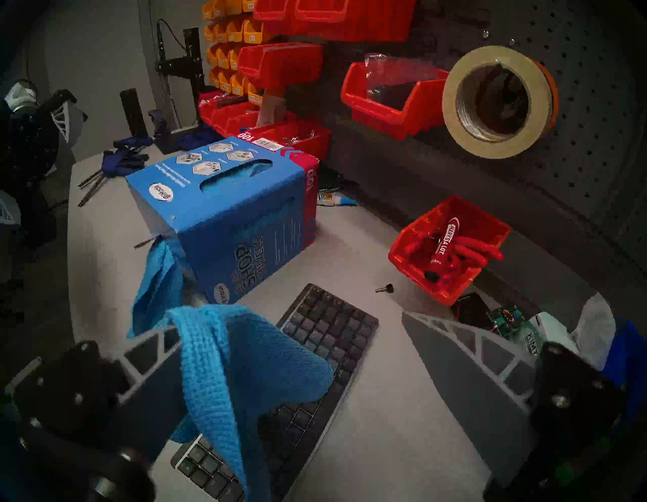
(1) Report the depth value at point (512, 83). Tell me briefly.
Solution: The range from the camera to point (512, 83) is 25.3 cm.
(2) Quick one: point (264, 273) or point (205, 257), which is farther out from the camera? Use a full sentence.
Solution: Between point (205, 257) and point (264, 273), the object deeper in the scene is point (264, 273).
(3) What's the depth to point (408, 428)? Tell me briefly.
Solution: The camera is separated from point (408, 428) by 28.4 cm.
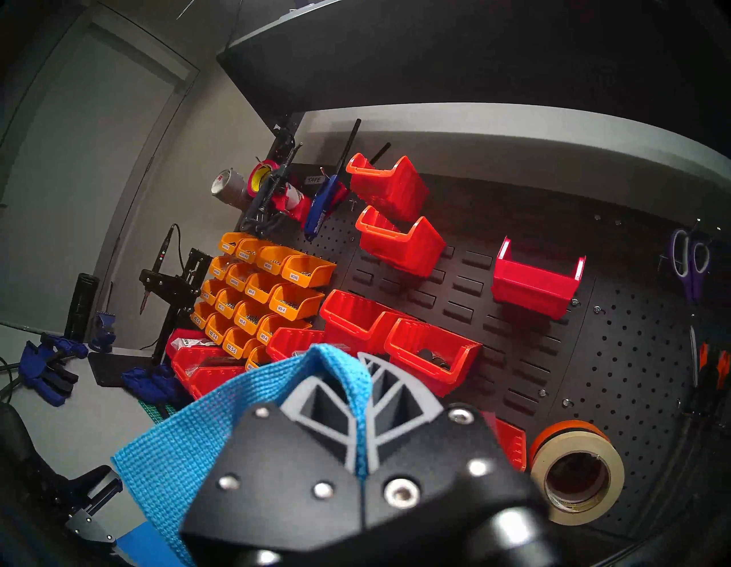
(4) Report the depth value at point (115, 250). Tell me briefly.
Solution: The range from the camera to point (115, 250) is 180.4 cm.
(5) Quick one: point (288, 220) or the tape roll near (574, 475), which is farther out from the camera? Use a full sentence.
Solution: Between the tape roll near (574, 475) and point (288, 220), the object deeper in the scene is point (288, 220).
(6) What's the depth to point (525, 199)? Tell me briefly.
Solution: The camera is separated from point (525, 199) by 48.1 cm.
